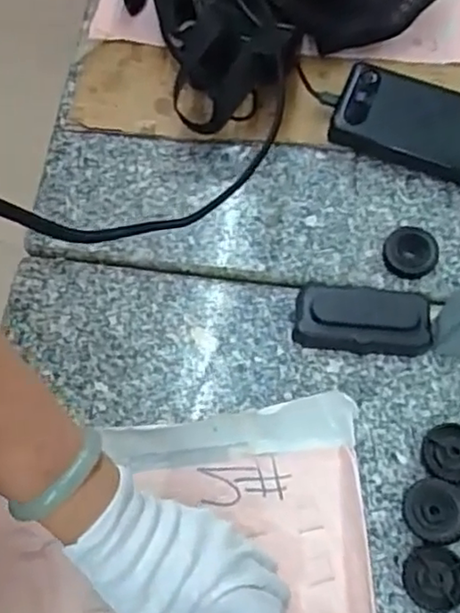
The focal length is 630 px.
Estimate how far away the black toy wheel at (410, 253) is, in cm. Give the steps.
Edge pixels: (382, 253), (438, 253)
Actual span ≈ 4.7 cm
Span in pixels = 438 - 382 = 56 px
Distance from the camera = focal length × actual span / span in pixels = 630 × 4.7 / 56 = 52.9 cm
